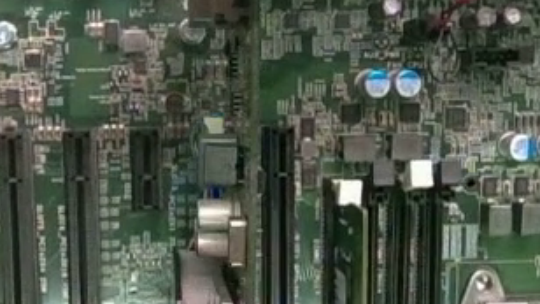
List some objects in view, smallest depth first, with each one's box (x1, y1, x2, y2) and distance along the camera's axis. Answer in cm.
1. silver blue capacitor: [393, 69, 423, 98]; 20.7 cm
2. silver blue capacitor: [356, 69, 393, 98]; 20.7 cm
3. silver blue capacitor: [498, 132, 533, 162]; 21.0 cm

